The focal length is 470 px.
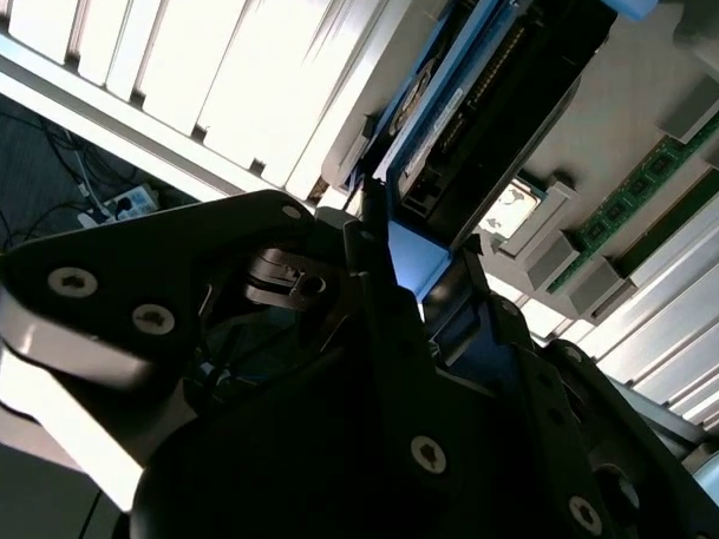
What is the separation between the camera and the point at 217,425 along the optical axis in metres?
0.064

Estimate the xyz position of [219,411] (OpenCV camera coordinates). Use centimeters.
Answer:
(-2.0, 2.0, 6.6)

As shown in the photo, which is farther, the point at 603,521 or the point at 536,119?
the point at 536,119

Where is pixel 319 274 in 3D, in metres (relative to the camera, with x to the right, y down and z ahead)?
(-0.009, 0.001, 0.109)

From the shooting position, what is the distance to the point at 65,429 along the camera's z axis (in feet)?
0.215

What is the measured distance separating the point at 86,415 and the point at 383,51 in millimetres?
237

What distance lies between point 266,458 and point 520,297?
289mm

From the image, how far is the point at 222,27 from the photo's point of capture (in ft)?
0.822

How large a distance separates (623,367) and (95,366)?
1.222ft

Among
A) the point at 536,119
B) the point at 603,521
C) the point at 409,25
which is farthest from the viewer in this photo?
the point at 409,25

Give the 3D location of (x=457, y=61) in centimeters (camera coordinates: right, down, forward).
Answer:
(2.8, -6.0, 13.4)

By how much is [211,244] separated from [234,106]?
209mm

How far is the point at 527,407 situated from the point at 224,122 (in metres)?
0.249

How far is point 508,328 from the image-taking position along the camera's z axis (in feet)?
0.370

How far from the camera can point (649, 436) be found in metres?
0.100

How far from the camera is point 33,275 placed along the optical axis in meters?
0.066

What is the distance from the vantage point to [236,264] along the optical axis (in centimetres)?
9.7

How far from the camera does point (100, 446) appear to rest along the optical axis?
2.47 inches

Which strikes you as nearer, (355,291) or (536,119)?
(355,291)

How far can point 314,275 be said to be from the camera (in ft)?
0.357

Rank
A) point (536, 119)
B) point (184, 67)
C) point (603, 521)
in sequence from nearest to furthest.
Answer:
point (603, 521) → point (536, 119) → point (184, 67)

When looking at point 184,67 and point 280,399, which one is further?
point 184,67

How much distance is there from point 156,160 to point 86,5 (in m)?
0.088
